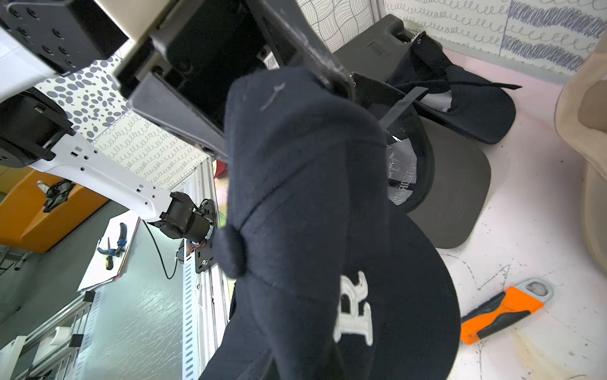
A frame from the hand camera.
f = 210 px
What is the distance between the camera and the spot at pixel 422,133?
33.2cm
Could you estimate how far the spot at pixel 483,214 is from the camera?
31.4cm
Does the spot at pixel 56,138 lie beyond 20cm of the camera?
Yep
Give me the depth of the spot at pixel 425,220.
33.5cm
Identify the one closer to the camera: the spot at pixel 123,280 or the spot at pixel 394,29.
The spot at pixel 394,29
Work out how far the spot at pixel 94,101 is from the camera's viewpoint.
57.1cm
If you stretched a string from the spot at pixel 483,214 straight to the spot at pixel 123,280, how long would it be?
91.8cm
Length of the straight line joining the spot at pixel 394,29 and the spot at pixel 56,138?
70.8cm
